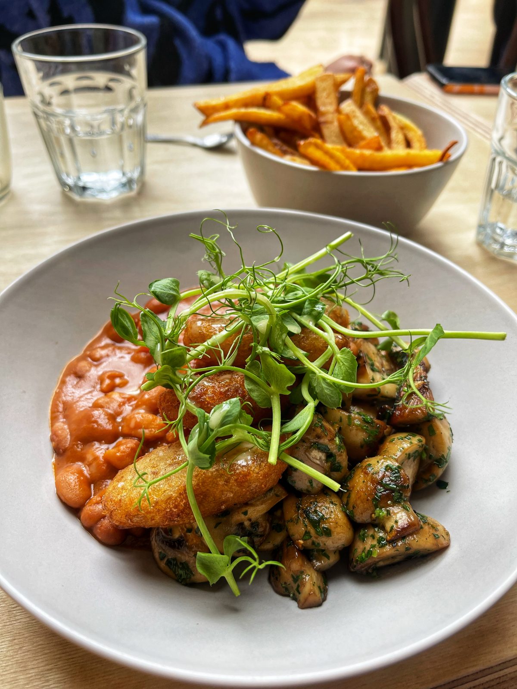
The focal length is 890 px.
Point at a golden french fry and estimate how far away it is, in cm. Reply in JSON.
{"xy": [260, 91], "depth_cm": 52.1}
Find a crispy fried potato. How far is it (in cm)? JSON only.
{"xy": [172, 491], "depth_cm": 35.5}
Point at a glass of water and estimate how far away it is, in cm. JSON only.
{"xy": [88, 104], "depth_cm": 58.0}
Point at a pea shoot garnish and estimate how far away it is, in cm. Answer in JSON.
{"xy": [268, 360], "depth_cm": 36.3}
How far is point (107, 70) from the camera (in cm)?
55.5
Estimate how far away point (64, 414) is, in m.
0.407
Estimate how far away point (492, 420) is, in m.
0.396
